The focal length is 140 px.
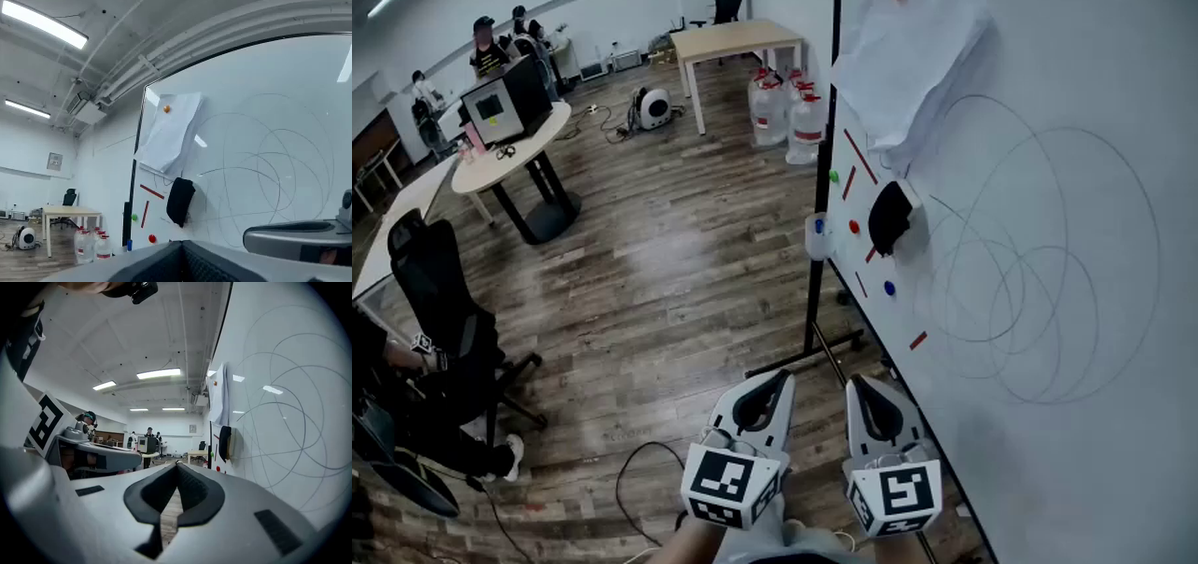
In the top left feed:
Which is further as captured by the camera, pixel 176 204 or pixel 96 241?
pixel 96 241

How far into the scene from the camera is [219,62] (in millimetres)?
513

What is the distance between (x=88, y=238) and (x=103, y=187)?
1.056 m

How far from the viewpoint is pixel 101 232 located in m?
1.738

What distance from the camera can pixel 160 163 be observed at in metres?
0.482

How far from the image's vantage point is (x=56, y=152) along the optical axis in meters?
3.761

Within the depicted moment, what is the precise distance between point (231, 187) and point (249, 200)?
0.056 m

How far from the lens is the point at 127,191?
2.002 meters

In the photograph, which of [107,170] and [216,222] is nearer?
[216,222]

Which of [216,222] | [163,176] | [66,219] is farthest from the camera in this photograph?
[66,219]

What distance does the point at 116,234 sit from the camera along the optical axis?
1892mm

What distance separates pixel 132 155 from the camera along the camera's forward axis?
2.201m

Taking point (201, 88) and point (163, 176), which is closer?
point (163, 176)

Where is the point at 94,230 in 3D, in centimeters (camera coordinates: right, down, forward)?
(-140.5, 144.0, 187.8)

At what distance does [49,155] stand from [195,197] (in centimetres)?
512.8

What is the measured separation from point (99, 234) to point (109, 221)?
1.301 ft

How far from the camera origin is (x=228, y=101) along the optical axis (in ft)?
1.417

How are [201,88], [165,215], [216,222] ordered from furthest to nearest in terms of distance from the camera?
[201,88] → [165,215] → [216,222]

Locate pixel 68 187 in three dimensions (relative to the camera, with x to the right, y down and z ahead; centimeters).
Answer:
(-346.6, 132.1, 373.0)

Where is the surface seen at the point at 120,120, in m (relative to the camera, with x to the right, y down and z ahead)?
(-1.133, -0.434, 2.827)

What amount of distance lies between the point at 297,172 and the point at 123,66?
8.962 feet

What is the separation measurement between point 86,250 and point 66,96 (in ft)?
11.019

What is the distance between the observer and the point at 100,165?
111.11 inches
